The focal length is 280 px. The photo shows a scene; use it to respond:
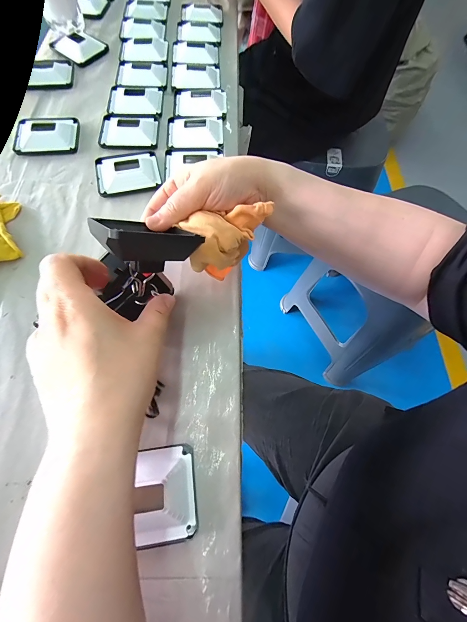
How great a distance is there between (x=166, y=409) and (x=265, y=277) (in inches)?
34.90

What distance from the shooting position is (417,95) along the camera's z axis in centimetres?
133.8

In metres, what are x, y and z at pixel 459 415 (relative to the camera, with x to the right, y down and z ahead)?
(0.154, 0.072, 0.192)

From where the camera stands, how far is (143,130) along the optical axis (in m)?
0.398

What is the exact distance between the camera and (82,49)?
46.7cm

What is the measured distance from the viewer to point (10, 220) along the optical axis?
331 millimetres

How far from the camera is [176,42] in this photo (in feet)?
1.644

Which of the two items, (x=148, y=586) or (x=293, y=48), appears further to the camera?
(x=293, y=48)

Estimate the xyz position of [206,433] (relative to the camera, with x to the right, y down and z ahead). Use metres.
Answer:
(-0.024, 0.109, 0.251)

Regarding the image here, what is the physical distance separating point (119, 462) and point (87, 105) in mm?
511

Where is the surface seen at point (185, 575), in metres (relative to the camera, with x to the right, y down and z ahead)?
(-0.036, 0.198, 0.210)

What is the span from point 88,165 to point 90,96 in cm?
15.3

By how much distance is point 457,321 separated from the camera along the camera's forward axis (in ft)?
0.872

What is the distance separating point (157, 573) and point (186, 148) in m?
0.459

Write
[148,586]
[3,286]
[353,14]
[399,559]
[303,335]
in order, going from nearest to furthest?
[399,559]
[148,586]
[3,286]
[353,14]
[303,335]

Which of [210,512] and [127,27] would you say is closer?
[210,512]

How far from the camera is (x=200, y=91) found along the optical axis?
0.440 metres

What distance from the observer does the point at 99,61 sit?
1.570ft

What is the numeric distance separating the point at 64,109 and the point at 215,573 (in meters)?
0.591

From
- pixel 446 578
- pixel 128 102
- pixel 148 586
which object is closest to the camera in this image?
pixel 446 578

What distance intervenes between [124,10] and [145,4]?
0.043 metres

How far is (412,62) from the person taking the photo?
1.200m

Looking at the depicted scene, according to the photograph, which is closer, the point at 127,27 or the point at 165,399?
the point at 165,399
